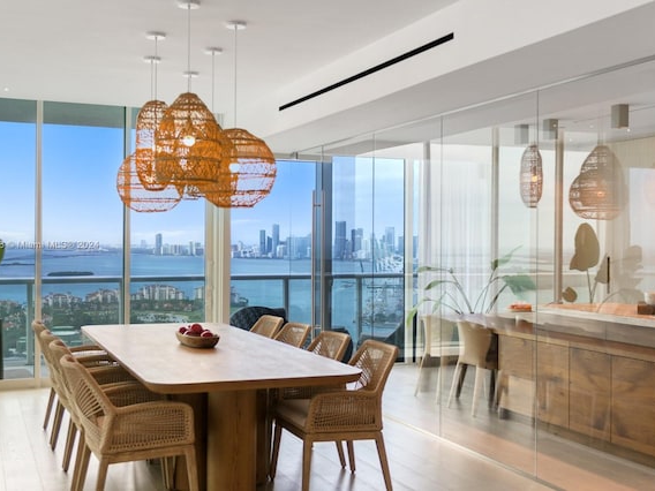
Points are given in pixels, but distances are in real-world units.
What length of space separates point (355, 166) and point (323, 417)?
381 centimetres

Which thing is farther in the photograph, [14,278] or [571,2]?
[14,278]

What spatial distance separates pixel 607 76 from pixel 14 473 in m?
4.36

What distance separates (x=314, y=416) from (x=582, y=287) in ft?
5.77

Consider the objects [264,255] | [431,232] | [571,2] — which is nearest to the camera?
[571,2]

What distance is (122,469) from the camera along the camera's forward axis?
5.25 meters

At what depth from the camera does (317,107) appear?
21.9ft

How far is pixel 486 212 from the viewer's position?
568 centimetres

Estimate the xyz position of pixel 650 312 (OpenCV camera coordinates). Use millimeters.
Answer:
(1735, 362, 4320)

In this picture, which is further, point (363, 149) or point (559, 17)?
point (363, 149)

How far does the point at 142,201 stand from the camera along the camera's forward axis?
6.72 meters

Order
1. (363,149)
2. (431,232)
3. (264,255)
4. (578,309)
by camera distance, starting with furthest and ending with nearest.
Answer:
1. (264,255)
2. (363,149)
3. (431,232)
4. (578,309)

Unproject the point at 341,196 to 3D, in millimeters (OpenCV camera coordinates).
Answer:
(146, -497, 8134)

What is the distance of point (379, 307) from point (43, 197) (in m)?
3.73

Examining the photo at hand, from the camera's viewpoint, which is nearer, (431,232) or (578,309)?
(578,309)

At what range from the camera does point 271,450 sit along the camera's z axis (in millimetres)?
5329

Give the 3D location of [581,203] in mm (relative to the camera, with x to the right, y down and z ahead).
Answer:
(1508, -250, 4775)

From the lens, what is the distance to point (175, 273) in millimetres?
8908

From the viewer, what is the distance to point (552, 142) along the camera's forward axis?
500cm

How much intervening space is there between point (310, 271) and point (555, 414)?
14.4 ft

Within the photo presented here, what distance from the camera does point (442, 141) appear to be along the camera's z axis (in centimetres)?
621

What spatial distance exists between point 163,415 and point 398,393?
3041 millimetres

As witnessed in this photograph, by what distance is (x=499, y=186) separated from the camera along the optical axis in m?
5.52
